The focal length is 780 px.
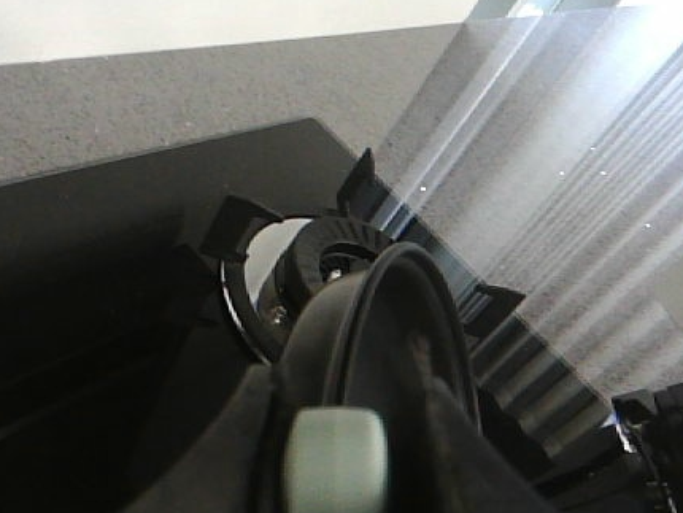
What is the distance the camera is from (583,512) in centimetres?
31.3

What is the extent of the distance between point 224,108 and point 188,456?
56.9cm

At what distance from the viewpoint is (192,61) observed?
66.6 cm

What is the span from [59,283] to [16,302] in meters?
0.029

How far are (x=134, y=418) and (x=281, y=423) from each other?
0.973 ft

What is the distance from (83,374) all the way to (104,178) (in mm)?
162

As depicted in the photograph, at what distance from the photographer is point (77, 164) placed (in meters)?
0.504

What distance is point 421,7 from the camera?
97.1 centimetres

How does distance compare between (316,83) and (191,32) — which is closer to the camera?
(191,32)

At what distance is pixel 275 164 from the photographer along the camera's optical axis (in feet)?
2.040

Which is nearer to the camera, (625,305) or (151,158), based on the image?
(151,158)

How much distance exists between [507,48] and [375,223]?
0.613 metres

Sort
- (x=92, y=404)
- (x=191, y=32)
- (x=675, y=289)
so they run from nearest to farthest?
(x=675, y=289) < (x=92, y=404) < (x=191, y=32)

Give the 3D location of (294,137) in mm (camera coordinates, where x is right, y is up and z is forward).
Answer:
(-40, 102, 664)

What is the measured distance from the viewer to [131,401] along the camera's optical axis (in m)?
0.394

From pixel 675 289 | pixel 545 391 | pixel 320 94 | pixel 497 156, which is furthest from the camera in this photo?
pixel 497 156

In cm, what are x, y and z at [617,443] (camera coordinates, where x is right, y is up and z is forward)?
(11.7, -8.0, 33.2)

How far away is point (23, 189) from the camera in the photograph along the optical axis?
466mm

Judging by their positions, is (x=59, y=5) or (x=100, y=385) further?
(x=59, y=5)

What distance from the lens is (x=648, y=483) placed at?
30.5cm

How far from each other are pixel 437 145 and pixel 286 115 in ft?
0.607

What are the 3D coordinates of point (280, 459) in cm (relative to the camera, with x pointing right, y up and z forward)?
(-0.8, -2.6, 9.9)

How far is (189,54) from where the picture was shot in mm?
669
